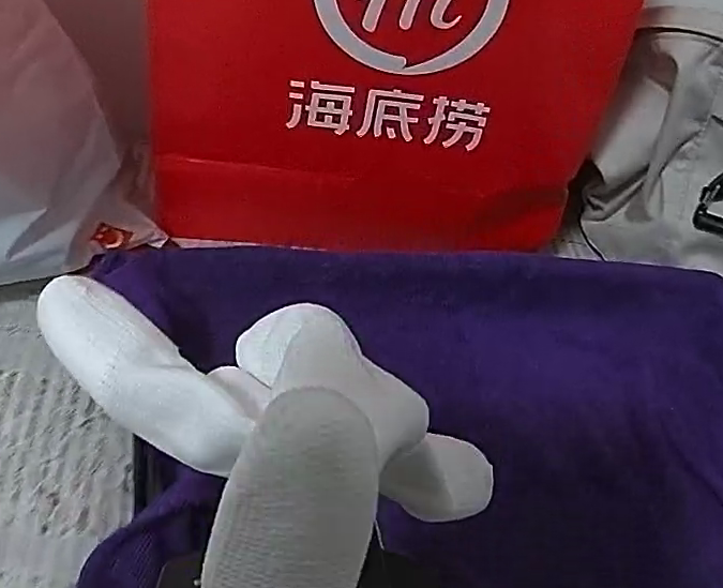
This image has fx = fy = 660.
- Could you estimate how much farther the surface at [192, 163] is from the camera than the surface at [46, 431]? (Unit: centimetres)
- ~7 cm
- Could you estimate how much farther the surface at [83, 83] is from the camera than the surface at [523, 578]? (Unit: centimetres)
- ~4 cm
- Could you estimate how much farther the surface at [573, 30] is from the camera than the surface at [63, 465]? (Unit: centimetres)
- ~4 cm
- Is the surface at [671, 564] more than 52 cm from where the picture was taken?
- no
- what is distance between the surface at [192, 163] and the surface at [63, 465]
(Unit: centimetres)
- ~16 cm
